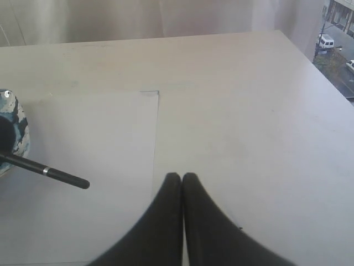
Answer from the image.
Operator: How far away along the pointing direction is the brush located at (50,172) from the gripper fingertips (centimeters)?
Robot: 14.0
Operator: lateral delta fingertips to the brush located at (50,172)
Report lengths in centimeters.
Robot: left: 12.6
